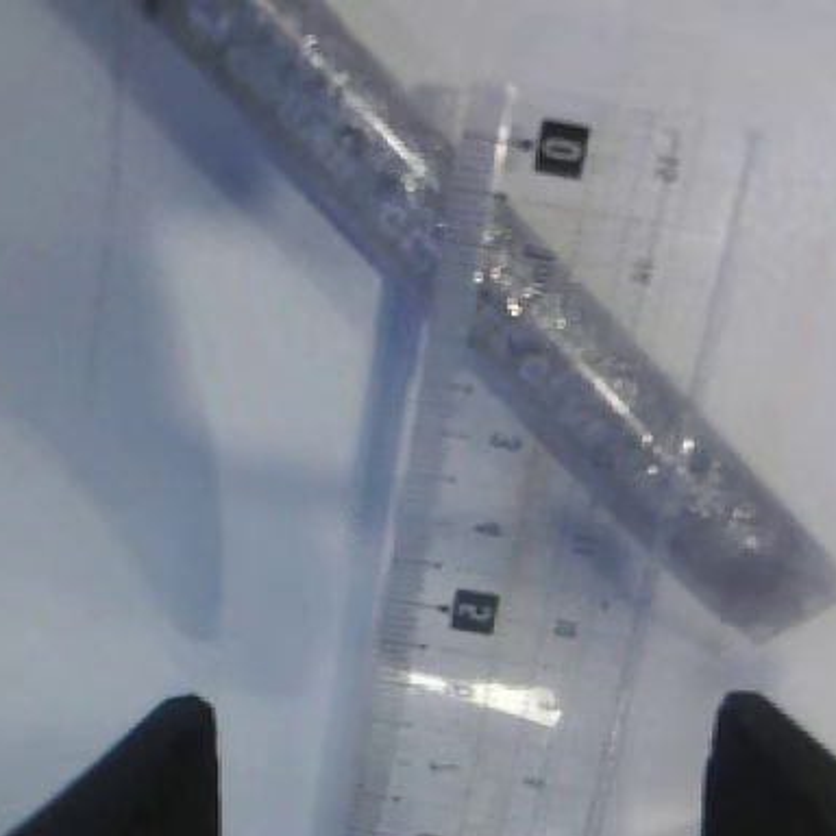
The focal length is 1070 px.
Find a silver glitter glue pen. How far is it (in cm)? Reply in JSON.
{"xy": [371, 162], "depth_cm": 10.9}
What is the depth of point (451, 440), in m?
0.123
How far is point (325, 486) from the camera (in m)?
0.130
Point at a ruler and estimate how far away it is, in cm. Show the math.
Position in the image: (517, 586)
Opposite edges: (388, 562), (647, 602)
Size in pixels = sqrt((647 - 388)**2 + (602 - 562)**2) = 262 px
Real size ~ 3.2 cm
Depth = focal length * real size / size in pixels = 1070 * 3.2 / 262 = 13.1 cm
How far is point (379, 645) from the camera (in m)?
0.133
